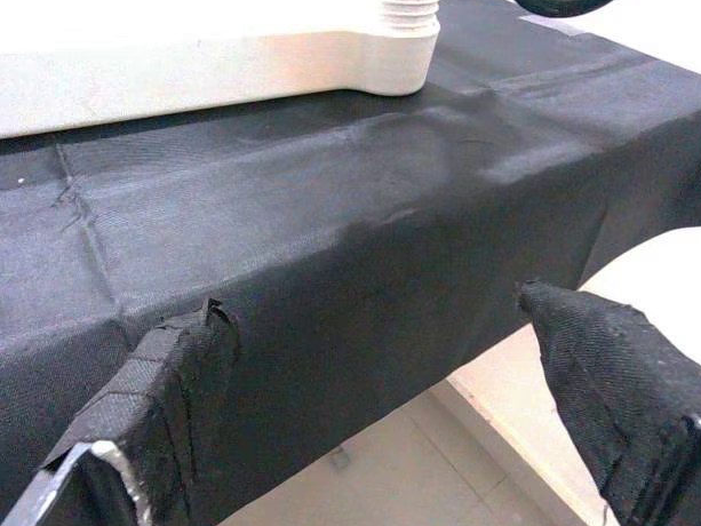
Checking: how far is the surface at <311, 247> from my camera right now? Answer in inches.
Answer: 6.9 in.
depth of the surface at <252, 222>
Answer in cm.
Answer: 18.1 cm.
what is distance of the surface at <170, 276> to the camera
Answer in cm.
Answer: 15.5 cm.
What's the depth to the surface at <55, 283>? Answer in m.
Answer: 0.149 m.
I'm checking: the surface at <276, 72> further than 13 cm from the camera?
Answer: Yes.
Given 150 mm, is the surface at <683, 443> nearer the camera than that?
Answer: Yes.
